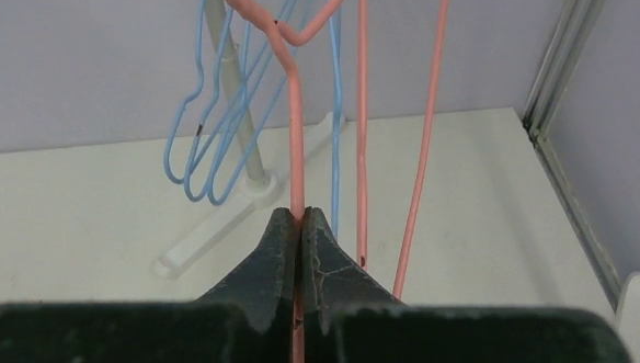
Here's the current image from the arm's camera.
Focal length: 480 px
Q: Find the real distance, not the image one, between the spot at (x=436, y=344) and the spot at (x=567, y=216).
A: 77 cm.
Q: Distance of the spot at (x=436, y=344) from the lens?
A: 3 cm.
Q: What distance is the spot at (x=285, y=238) from the camera at?
A: 11 cm.
Q: What's the distance to the spot at (x=345, y=117) from the camera position?
A: 79 cm.
